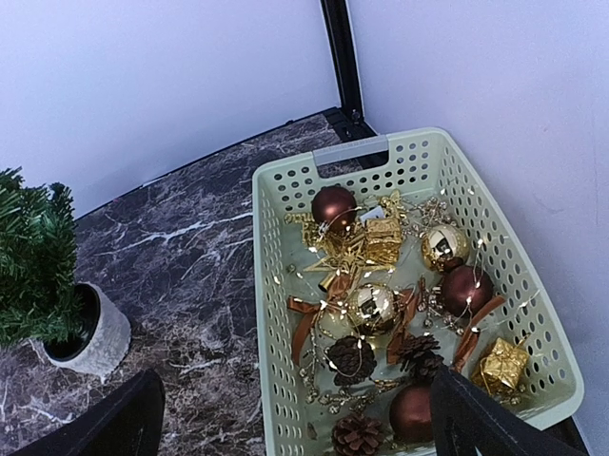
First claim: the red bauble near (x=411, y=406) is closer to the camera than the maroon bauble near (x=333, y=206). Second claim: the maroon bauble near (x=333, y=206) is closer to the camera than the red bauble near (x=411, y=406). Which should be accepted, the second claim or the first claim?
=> the first claim
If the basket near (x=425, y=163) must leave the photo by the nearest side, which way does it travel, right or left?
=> right
